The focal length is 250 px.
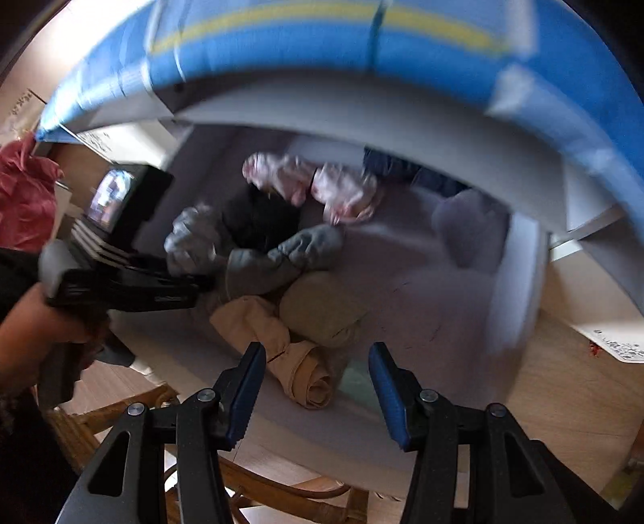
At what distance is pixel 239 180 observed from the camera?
33.2 cm

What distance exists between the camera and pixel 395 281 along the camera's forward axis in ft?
0.89

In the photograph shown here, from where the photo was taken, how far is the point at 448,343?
0.25 meters

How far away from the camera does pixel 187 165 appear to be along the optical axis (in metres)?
0.29

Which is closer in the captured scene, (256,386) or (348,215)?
(256,386)

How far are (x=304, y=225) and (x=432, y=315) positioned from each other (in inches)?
7.36

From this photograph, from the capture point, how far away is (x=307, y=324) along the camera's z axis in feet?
0.78

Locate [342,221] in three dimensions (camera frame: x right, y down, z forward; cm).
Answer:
(3.1, -6.7, 28.4)

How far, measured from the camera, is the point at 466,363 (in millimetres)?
241

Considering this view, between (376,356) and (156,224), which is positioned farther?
(156,224)

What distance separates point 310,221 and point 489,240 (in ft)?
0.75

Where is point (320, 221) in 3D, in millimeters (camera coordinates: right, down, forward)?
(5, -68, 296)

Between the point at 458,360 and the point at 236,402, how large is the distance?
26.6 centimetres

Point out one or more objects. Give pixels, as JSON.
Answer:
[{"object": "red cloth", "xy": [23, 201]}, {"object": "wicker chair", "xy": [257, 487]}]

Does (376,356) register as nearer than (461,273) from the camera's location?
Yes

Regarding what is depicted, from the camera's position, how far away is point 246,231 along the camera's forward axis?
27.5cm

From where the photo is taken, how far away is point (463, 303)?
25.4cm

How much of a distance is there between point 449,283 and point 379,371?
0.22 metres
